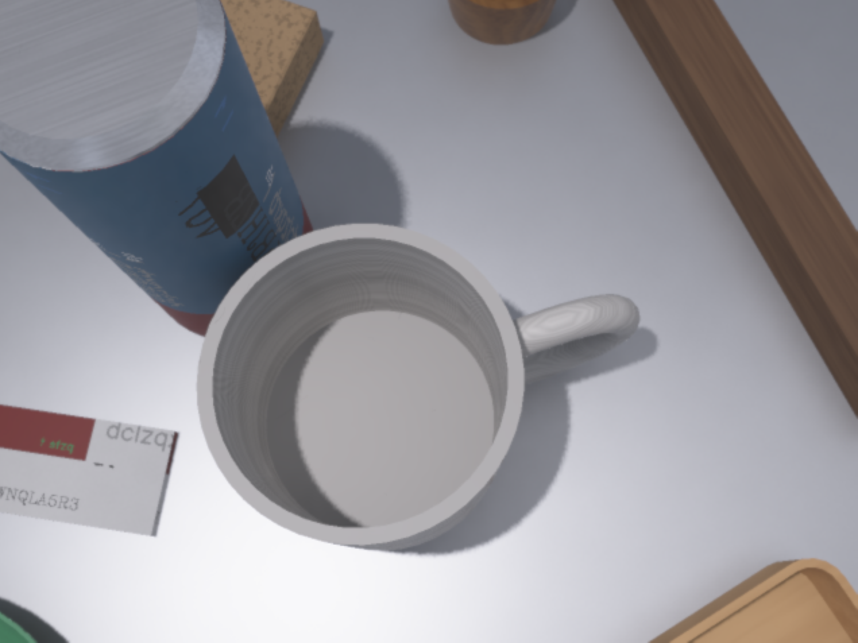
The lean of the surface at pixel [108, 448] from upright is 90°.
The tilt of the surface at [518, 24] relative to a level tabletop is 84°.
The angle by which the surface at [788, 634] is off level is 0°.
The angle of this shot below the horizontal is 74°.
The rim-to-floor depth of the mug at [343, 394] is 6 centimeters.
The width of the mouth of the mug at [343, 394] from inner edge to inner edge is 7 centimeters.
